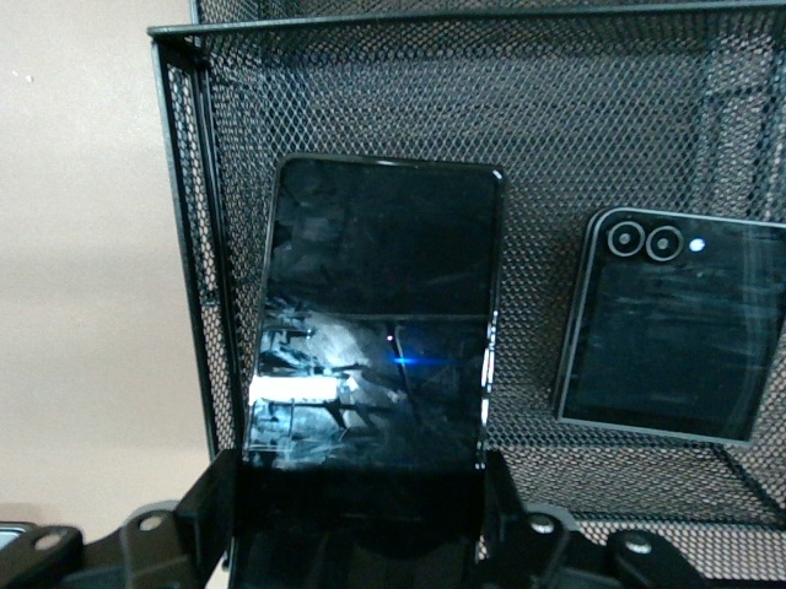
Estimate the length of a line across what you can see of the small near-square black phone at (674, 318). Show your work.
Physical size ≈ 8.3 cm
Edge pixels: (659, 434), (689, 215)
Apparent size = √((689 - 659)² + (434 - 215)²) = 221 px
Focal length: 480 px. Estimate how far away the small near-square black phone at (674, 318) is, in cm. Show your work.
Depth = focal length · physical size / apparent size = 480 · 8.3 / 221 = 18.0 cm
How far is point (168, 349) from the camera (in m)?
0.338
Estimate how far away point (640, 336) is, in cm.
17.3
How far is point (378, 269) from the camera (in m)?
0.143
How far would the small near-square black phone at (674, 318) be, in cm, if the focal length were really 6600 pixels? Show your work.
Depth = focal length · physical size / apparent size = 6600 · 8.3 / 221 = 247.9 cm
